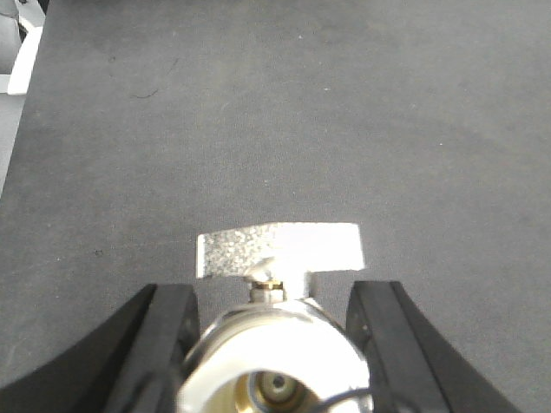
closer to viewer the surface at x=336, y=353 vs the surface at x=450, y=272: surface at x=336, y=353
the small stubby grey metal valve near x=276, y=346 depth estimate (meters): 0.093
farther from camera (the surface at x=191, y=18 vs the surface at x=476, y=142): surface at x=191, y=18
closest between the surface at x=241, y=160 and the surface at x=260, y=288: surface at x=260, y=288
